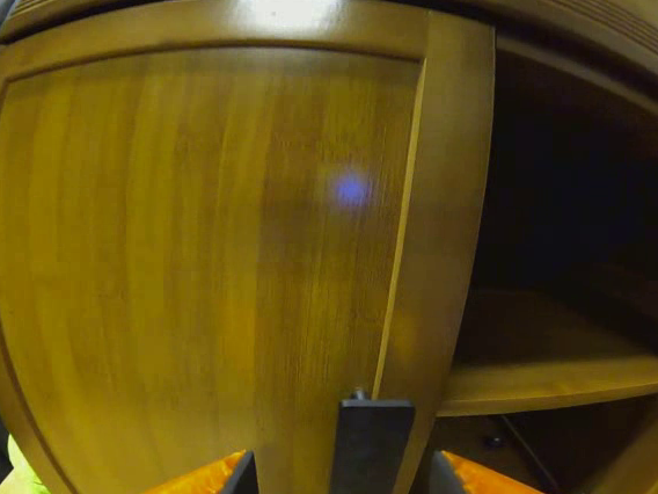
Prompt: Distance from camera to the spot at (207, 204): does it exceed 300 millimeters?
Response: No.

Prompt: How far is it from the spot at (109, 164) over to the spot at (207, 204)?
Response: 52 millimeters.

Prompt: Which is closer: the spot at (241, 212), the spot at (488, 321)?
Response: The spot at (241, 212).

Prompt: Tell me the distance from the camera to the spot at (231, 109).
Response: 136 millimeters.

Prompt: What's the length of the vector from the spot at (512, 363) to the spot at (488, 321)?
Response: 90 millimeters.

Prompt: From the spot at (231, 109), how far is the spot at (241, 212)?
Response: 48 millimeters.

Prompt: Which one is deeper in the image, the spot at (109, 164) or the spot at (512, 363)?
Response: The spot at (512, 363).

Prompt: Find the depth of the spot at (516, 157).
Response: 407 millimeters.

